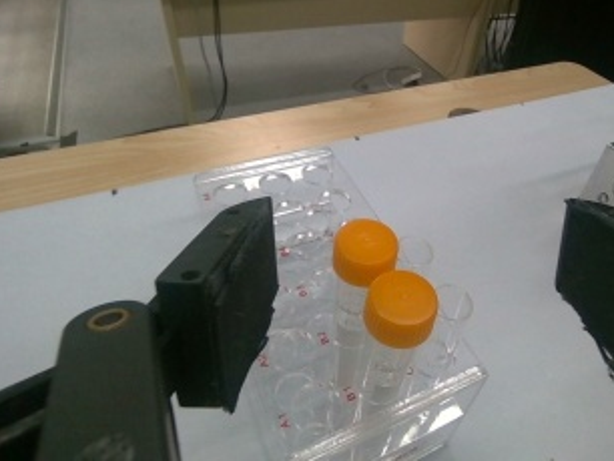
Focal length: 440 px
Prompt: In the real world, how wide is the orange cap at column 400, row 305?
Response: 20mm

